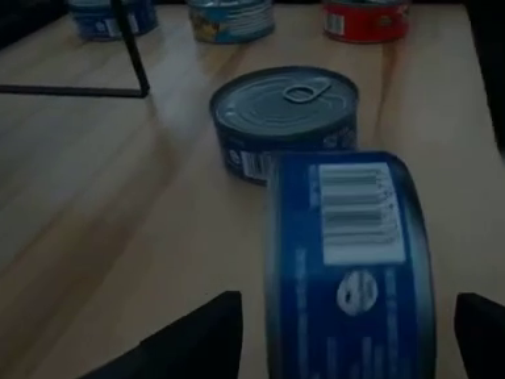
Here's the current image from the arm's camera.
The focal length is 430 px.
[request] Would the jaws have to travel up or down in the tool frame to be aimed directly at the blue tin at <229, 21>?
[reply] Up.
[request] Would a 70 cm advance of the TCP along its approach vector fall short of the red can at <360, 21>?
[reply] No.
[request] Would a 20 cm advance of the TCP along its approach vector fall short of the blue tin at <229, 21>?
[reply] Yes.
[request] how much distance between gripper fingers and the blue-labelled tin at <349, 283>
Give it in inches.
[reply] 1.1 in.
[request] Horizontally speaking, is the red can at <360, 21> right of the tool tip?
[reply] Yes.
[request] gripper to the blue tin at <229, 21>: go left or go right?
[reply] Left.
